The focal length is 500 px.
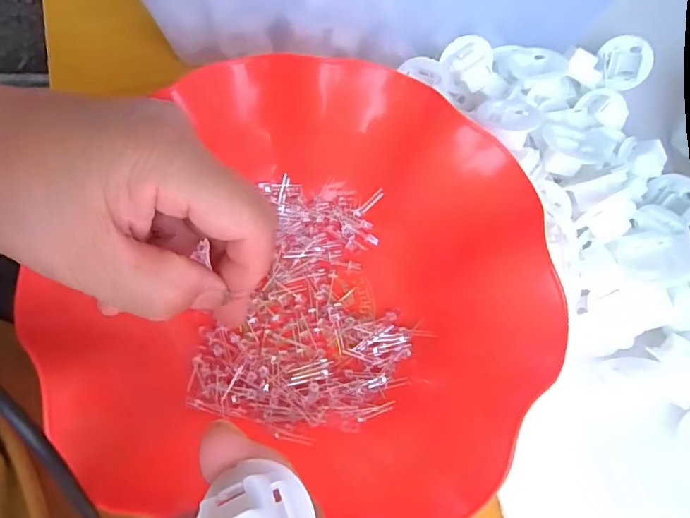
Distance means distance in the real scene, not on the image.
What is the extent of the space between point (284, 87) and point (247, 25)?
0.06m

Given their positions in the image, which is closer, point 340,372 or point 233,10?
point 340,372

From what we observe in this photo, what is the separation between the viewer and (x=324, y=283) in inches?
11.17

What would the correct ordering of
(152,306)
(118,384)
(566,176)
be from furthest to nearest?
(566,176)
(118,384)
(152,306)

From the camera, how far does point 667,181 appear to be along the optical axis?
29.1cm

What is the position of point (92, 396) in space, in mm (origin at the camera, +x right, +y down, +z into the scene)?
(-112, 61, 223)

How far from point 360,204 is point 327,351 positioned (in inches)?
3.46

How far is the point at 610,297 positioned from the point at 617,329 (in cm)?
1.7

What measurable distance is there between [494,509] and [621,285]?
0.431 feet

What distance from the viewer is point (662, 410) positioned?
10.30 inches

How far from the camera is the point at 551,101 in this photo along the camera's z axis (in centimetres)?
28.8

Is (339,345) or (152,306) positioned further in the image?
(339,345)

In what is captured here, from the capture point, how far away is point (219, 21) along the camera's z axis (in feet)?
0.99

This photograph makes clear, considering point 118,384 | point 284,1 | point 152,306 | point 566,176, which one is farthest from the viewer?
point 284,1

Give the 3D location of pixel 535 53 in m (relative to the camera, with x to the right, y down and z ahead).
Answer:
(0.112, -0.121, 0.298)

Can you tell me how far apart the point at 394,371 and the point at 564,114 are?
17.0 centimetres

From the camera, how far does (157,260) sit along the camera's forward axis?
0.17m

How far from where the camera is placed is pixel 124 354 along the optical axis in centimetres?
23.9

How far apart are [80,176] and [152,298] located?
0.04 m

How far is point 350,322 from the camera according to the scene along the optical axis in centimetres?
27.6

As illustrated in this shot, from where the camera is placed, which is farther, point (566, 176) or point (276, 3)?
point (276, 3)

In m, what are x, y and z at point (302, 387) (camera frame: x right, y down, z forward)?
(-0.022, 0.067, 0.261)

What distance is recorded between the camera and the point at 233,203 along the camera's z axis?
6.67 inches
